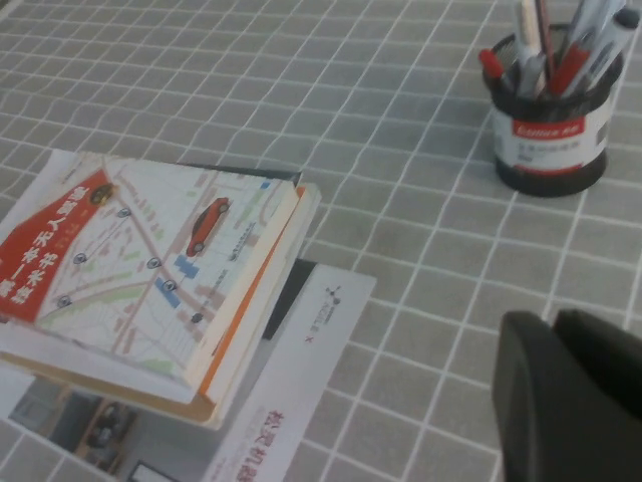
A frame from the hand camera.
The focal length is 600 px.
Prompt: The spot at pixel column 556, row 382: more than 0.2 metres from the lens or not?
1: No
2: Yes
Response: 1

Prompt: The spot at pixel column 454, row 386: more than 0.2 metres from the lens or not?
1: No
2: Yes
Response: 2

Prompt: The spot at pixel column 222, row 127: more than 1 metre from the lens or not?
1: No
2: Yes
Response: 1

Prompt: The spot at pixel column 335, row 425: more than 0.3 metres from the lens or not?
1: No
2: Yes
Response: 2

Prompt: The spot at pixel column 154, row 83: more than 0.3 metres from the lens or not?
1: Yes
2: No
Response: 1

